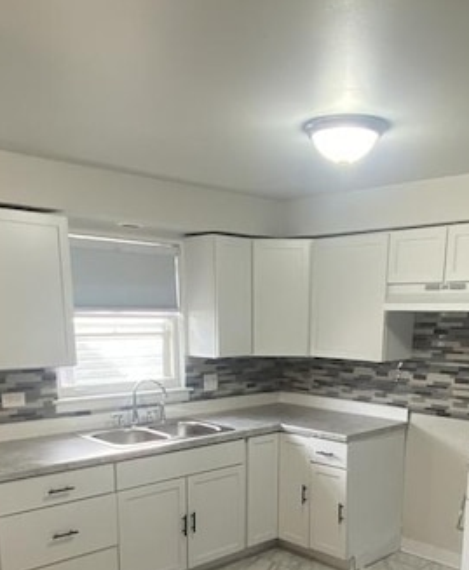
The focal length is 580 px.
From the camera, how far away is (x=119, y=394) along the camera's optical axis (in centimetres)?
370

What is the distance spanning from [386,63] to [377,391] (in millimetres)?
2579

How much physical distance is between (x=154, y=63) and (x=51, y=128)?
0.91 meters

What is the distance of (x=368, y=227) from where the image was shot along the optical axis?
3763mm

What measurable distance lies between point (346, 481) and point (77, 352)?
1832 millimetres

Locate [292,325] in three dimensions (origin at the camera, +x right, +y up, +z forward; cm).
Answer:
(42, -32, 404)

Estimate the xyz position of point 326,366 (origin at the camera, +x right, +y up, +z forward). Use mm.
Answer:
(710, -652, 4287)

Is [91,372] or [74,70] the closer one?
[74,70]

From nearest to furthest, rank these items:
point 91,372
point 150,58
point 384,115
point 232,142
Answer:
point 150,58 < point 384,115 < point 232,142 < point 91,372

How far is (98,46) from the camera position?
1806 mm

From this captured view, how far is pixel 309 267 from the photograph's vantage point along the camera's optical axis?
13.3 feet

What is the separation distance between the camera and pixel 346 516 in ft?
10.9

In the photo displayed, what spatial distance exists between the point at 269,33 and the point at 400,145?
48.7 inches

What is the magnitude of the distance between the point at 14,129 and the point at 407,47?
174 cm

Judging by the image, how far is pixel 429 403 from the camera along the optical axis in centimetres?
361

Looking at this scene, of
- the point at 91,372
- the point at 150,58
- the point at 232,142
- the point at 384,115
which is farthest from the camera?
the point at 91,372

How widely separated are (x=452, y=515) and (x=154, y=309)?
7.83 ft

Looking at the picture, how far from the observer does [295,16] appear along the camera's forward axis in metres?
1.57

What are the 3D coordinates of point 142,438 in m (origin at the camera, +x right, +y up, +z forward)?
(-0.57, -0.98, 3.53)

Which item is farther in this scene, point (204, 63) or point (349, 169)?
point (349, 169)

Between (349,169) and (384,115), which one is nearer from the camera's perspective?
(384,115)

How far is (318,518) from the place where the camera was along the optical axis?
137 inches

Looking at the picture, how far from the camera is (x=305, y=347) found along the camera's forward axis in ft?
13.1
